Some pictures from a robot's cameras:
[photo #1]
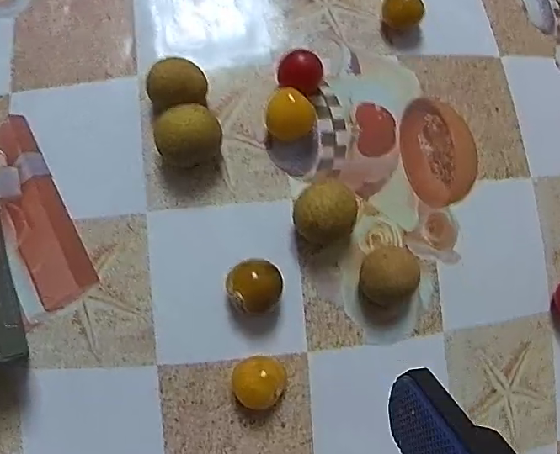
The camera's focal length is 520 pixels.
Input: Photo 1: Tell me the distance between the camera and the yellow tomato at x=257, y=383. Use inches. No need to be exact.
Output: 8
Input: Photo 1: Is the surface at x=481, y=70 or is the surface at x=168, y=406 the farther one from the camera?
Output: surface at x=481, y=70
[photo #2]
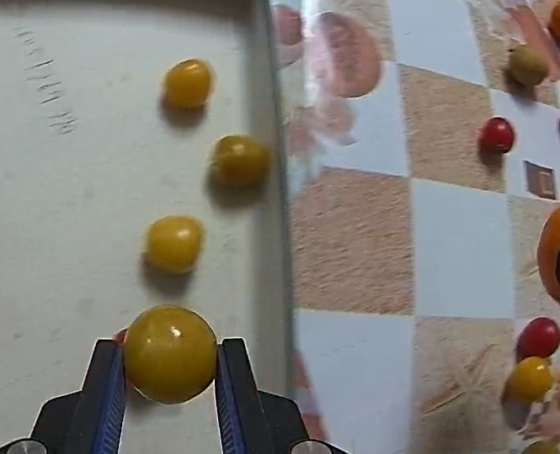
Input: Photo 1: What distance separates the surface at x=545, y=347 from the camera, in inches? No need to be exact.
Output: 9
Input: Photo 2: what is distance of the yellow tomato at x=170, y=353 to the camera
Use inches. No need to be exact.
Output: 4
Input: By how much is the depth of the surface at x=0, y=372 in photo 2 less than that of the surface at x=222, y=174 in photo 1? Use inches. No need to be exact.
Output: 2
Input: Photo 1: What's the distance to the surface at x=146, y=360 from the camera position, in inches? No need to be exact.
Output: 8
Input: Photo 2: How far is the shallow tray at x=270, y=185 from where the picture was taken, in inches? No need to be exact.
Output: 8
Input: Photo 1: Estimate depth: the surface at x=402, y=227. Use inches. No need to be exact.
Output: 9
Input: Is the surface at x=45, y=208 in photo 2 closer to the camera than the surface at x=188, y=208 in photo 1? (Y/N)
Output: Y.
